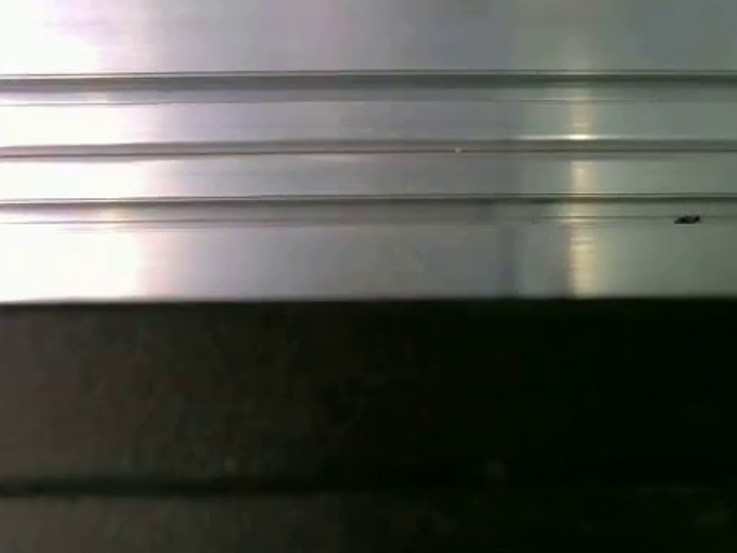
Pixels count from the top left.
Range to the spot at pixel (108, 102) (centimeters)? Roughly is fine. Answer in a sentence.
From where the picture was taken, the spot at pixel (108, 102) is about 21 cm away.
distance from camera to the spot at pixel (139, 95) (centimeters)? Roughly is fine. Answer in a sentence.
Seen from the camera, the spot at pixel (139, 95) lies at a depth of 21 cm.
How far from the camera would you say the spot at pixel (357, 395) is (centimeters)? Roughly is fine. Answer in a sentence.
The z-distance from the camera to the spot at pixel (357, 395) is 19 cm.
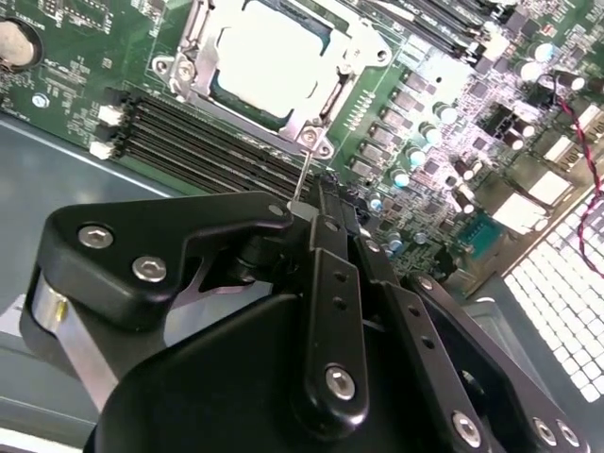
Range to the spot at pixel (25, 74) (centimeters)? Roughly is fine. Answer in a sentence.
From where the picture was taken, the spot at pixel (25, 74) is about 19 cm away.
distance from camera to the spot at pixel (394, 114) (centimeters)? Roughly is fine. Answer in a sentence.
Seen from the camera, the spot at pixel (394, 114) lies at a depth of 19 cm.
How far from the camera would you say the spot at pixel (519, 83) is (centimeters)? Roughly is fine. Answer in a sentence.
The z-distance from the camera to the spot at pixel (519, 83) is 19 cm.
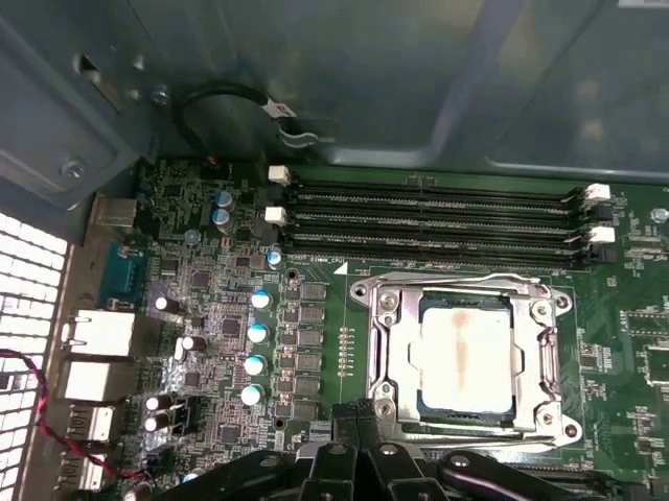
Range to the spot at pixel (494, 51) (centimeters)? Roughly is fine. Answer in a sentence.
From where the picture was taken, the spot at pixel (494, 51) is about 13 cm away.
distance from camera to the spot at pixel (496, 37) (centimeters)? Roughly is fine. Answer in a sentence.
Seen from the camera, the spot at pixel (496, 37) lies at a depth of 12 cm.
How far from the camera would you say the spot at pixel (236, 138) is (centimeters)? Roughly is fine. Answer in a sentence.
The z-distance from the camera to the spot at pixel (236, 138) is 19 cm.
